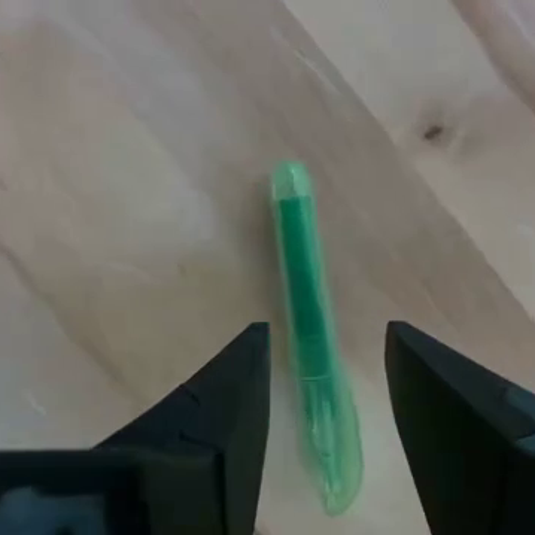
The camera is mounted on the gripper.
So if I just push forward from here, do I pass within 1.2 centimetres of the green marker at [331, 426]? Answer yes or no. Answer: No
